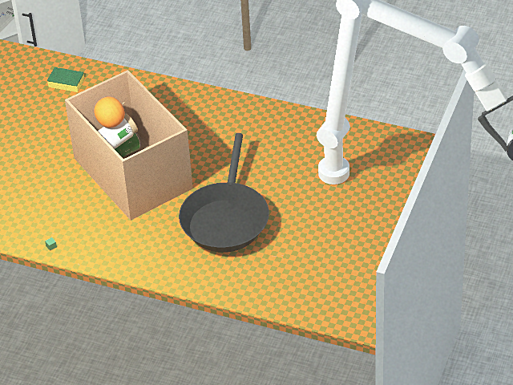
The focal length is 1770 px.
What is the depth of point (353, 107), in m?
6.209
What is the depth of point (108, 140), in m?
4.799
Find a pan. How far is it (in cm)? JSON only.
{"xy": [224, 212], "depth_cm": 475.5}
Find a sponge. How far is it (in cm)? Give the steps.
Position in the image: (66, 79)
Opposite edges: (48, 76), (82, 82)
Size in the image = √((82 - 48)² + (82 - 76)²) = 35 px
Real size ≈ 10.1 cm
Depth = focal length · real size / size in the image = 1770 · 10.1 / 35 = 510.8 cm
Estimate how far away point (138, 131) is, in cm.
497.5
